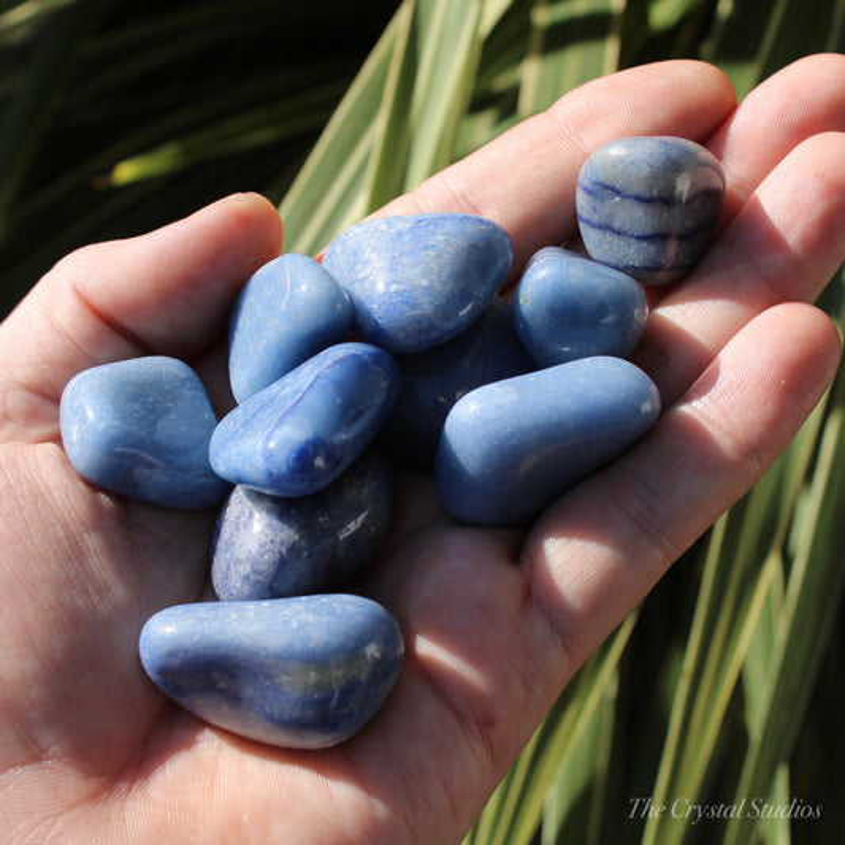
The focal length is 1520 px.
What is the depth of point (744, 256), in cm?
23.5
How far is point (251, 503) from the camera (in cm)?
21.7
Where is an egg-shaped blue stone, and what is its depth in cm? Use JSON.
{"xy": [276, 666], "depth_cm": 20.0}
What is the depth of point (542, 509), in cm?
22.3
